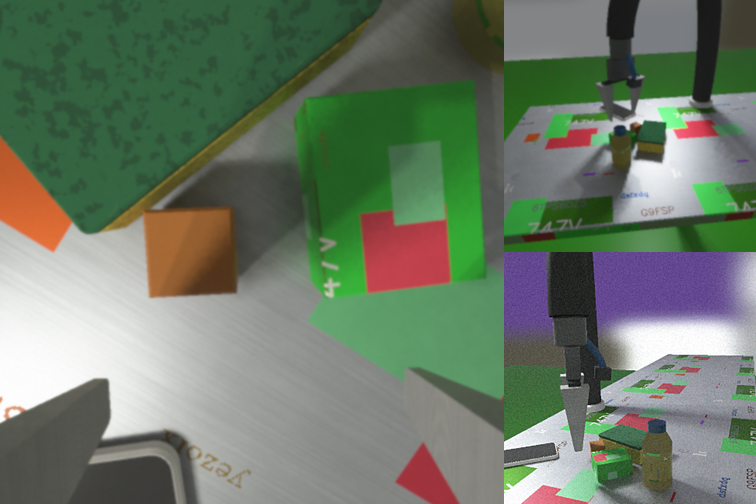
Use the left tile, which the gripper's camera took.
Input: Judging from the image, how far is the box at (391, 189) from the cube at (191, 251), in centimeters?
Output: That's roughly 6.6 cm.
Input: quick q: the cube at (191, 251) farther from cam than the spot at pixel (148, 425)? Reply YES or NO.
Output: NO
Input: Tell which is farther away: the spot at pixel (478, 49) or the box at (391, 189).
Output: The spot at pixel (478, 49) is the more distant one.
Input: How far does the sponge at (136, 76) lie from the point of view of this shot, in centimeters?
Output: Somewhere near 11.8 cm.
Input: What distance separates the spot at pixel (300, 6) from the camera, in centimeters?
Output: Roughly 11.6 cm from the viewpoint.
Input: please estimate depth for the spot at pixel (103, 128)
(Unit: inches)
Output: The spot at pixel (103, 128) sits about 4.7 in away.
